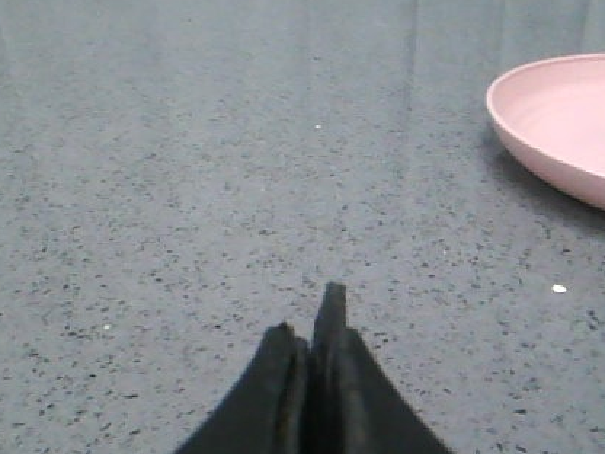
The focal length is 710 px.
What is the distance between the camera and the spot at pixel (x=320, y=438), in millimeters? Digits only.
106
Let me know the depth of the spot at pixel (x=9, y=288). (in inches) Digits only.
10.2
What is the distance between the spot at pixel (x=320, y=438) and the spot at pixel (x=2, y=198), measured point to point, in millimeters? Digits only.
258
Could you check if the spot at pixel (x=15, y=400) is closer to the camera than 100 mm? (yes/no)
No.
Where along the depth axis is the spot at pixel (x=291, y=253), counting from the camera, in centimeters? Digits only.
27.8
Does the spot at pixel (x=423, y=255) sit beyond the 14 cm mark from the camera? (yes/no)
Yes.
